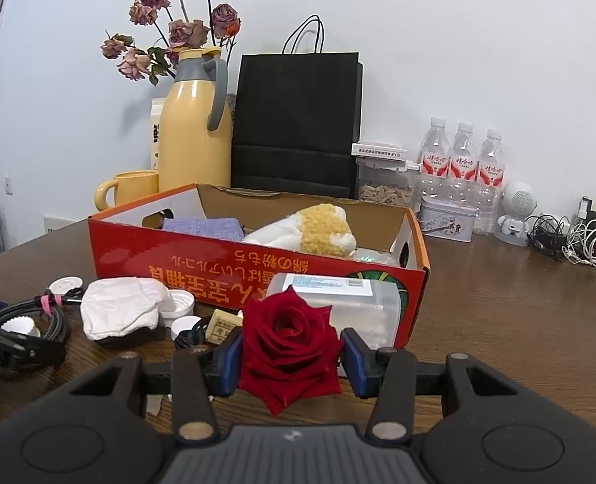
distance from camera to the red cardboard box at x=249, y=260: 25 centimetres
point x=433, y=17 z-depth: 56 centimetres
camera-nearest of point x=350, y=399 and point x=449, y=242: point x=350, y=399
point x=503, y=223 depth (from camera): 61 centimetres
closest between point x=348, y=48 and point x=88, y=193: point x=348, y=48
estimated depth of point x=545, y=349: 24 centimetres
Euclidean the red cardboard box at x=249, y=260–point x=88, y=193: 100 centimetres
